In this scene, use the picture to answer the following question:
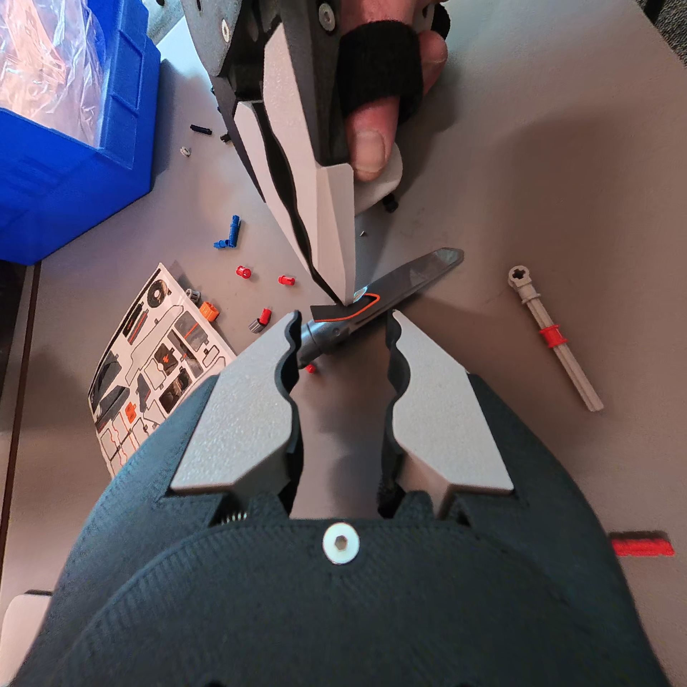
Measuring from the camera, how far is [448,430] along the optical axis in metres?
0.074

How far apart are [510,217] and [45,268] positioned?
1.715 ft

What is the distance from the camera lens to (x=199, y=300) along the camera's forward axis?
0.744 feet

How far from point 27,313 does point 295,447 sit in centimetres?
50.4

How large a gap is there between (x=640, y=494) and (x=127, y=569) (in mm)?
151

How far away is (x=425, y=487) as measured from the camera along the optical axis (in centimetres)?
6.5

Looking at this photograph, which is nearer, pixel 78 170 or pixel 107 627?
pixel 107 627

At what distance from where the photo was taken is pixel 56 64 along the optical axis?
0.254 meters

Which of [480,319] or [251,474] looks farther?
[480,319]

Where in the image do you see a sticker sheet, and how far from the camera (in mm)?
(148, 364), 226 mm

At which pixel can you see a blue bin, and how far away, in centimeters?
(66, 148), 22.8 centimeters

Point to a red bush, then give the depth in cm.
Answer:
(550, 334), 11.6 cm

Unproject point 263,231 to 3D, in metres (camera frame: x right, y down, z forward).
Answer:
(-0.058, -0.081, 0.208)

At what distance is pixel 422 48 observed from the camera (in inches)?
4.97

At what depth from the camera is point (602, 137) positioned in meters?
0.125

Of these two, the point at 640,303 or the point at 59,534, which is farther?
the point at 59,534

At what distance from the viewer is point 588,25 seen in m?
0.136

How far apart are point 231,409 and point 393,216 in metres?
0.137

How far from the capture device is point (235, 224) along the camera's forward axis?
0.707 ft

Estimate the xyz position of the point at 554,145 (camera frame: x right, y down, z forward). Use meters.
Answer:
(0.097, -0.092, 0.133)

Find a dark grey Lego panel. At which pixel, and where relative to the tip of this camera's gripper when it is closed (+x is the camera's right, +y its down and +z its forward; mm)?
[412,279], offset (35, -17, -6)
